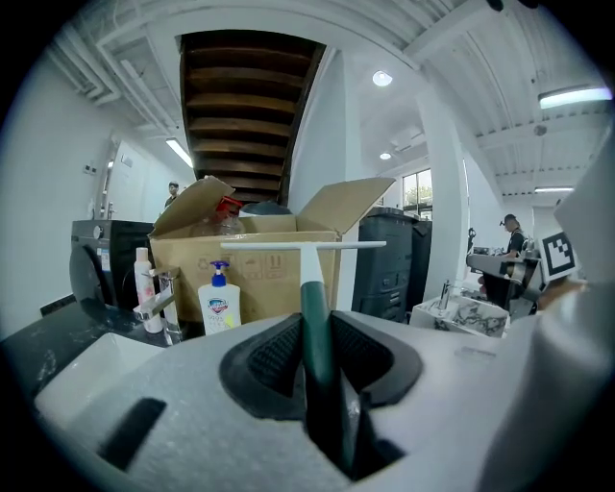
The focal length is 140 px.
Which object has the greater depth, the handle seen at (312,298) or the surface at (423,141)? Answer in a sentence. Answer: My answer is the surface at (423,141).
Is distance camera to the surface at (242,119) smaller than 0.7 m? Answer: no
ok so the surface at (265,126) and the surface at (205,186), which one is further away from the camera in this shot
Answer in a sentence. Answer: The surface at (265,126) lies farther out.
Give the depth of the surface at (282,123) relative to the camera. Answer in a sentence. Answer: It's 1.35 m away.
